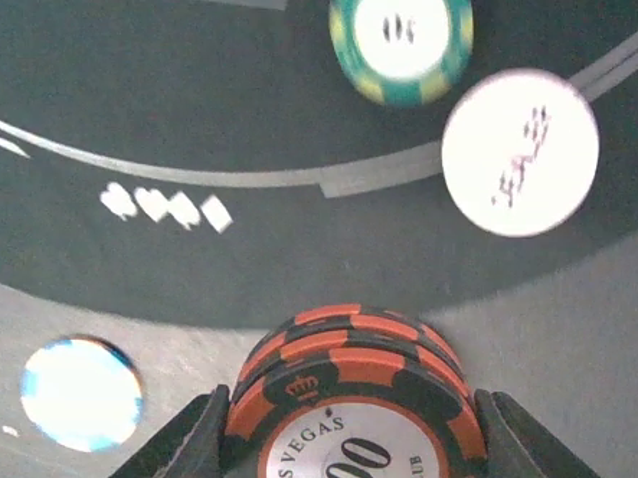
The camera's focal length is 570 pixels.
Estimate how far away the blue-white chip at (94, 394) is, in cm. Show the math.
Physical size ≈ 4.3 cm
Edge pixels: (22, 394), (141, 394)
Size in pixels = 141 − 22 = 119 px
Depth = focal length × physical size ÷ size in pixels = 570 × 4.3 ÷ 119 = 20.6 cm
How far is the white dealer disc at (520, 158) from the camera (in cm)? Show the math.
Physical size ≈ 5.1 cm
Edge pixels: (520, 69), (520, 235)
Size in pixels = 235 − 69 = 166 px
Depth = focal length × physical size ÷ size in pixels = 570 × 5.1 ÷ 166 = 17.5 cm
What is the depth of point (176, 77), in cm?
17.8
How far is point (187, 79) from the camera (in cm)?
17.7
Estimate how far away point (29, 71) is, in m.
0.179
